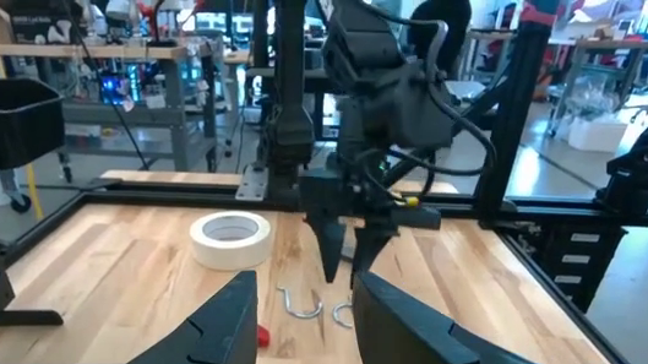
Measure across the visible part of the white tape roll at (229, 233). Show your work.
Actual size ≈ 10.9 cm
Edges: (192, 245), (270, 236)
Size in the image = √((270 - 192)² + (245 - 236)²) = 79 px
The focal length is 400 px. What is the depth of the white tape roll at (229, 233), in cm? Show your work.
Depth = focal length × actual size / size in the image = 400 × 10.9 / 79 = 55.2 cm
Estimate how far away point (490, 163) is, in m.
0.48
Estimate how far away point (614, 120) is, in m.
3.57
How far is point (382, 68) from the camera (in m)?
0.40
